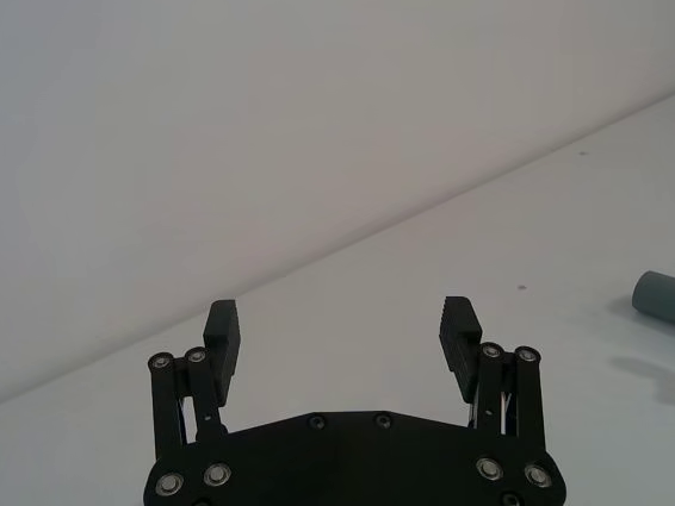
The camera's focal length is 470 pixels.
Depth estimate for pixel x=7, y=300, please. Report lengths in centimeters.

approx. 34.7 centimeters

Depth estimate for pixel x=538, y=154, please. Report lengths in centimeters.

approx. 55.9 centimeters

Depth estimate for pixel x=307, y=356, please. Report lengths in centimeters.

approx. 33.9 centimeters

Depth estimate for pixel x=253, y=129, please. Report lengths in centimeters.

approx. 38.8 centimeters

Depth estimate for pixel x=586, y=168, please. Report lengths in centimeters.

approx. 48.2 centimeters

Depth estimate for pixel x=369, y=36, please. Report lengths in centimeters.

approx. 41.0 centimeters

